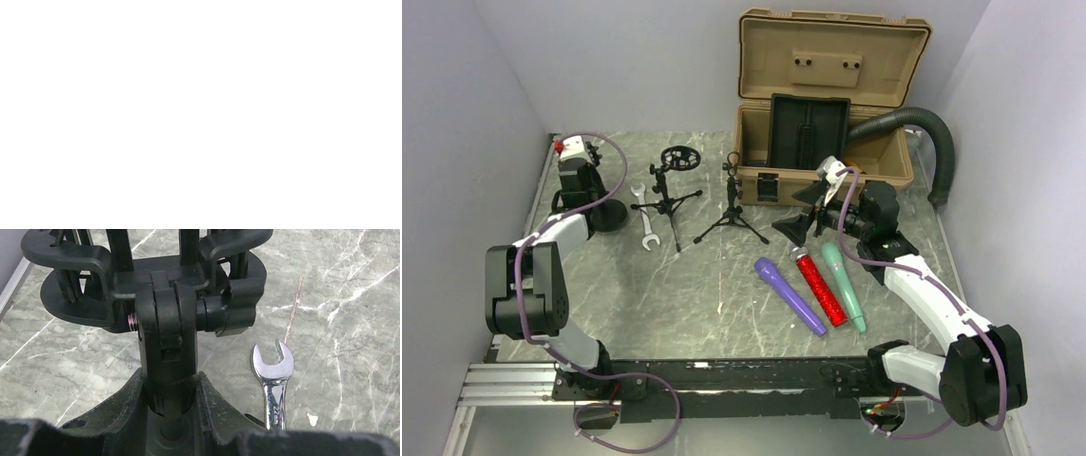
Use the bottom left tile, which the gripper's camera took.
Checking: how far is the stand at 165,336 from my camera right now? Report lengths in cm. approx. 9.7 cm
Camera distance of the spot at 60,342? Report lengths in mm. approx. 258 mm
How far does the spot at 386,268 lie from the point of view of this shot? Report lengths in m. approx. 0.329 m
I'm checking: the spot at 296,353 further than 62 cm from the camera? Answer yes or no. no
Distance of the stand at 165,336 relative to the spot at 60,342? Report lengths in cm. approx. 20.4 cm
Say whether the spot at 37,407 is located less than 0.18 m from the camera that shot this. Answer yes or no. no
